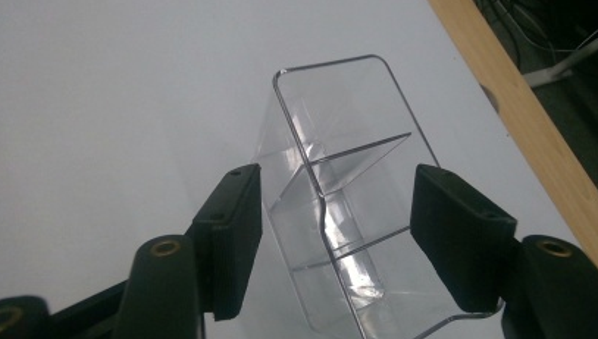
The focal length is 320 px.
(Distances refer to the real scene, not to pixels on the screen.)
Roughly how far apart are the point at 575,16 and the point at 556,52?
16.1 cm

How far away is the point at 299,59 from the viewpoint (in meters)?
0.28

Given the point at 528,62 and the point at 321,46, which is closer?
the point at 321,46

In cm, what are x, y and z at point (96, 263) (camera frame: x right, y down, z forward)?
(-11.8, 5.5, 18.6)

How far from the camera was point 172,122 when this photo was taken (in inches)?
8.93

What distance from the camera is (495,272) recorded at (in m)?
0.07

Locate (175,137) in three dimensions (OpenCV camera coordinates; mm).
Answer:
(-86, -23, 224)

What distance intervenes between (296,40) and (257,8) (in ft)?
0.15

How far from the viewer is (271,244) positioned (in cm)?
21.8

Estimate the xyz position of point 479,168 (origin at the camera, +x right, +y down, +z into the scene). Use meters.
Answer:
(0.164, -0.001, 0.287)

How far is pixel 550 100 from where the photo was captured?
1.40m

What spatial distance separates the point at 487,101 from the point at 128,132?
32.4 cm

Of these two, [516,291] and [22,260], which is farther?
[22,260]

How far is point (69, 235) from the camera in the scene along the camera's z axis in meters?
0.19

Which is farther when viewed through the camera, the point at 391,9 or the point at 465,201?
the point at 391,9

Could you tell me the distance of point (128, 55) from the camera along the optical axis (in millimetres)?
236

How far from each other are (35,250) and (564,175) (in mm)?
449

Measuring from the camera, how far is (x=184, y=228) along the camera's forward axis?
0.675ft

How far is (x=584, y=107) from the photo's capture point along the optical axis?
4.688ft

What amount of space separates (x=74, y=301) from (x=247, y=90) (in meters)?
0.18

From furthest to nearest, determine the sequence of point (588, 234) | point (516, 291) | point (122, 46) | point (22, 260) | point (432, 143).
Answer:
1. point (588, 234)
2. point (432, 143)
3. point (122, 46)
4. point (22, 260)
5. point (516, 291)

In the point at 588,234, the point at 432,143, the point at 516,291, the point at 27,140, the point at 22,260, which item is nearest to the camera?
the point at 516,291
